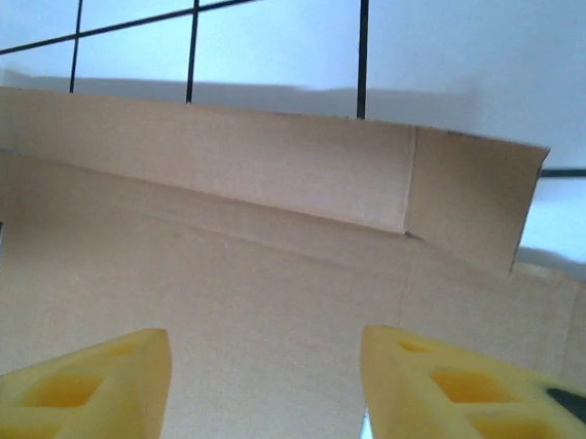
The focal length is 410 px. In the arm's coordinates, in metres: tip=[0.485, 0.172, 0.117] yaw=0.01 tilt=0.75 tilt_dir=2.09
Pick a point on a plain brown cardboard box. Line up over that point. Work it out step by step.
Plain brown cardboard box: at (258, 234)
Going straight down, the gripper lands at: (358, 308)
Offset right in the picture ≈ -0.049 m
Offset up in the picture ≈ 0.035 m
Picture right, in the arm's axes = (cos(yaw), sin(yaw)) = (cos(0.01), sin(0.01)) = (1.000, 0.010)
Picture up, in the arm's axes = (-sin(yaw), cos(yaw)) = (-0.010, 1.000)
Move = offset right × picture right + offset up × picture up = -0.049 × (1.000, 0.010) + 0.035 × (-0.010, 1.000) = (-0.049, 0.035) m
New position = tip + move = (0.485, 0.172) + (-0.049, 0.035) = (0.436, 0.207) m
Distance to move = √((-0.049)² + 0.035²) = 0.060 m
Lined up already (within 0.02 m)? 0.060 ≥ 0.02, so no
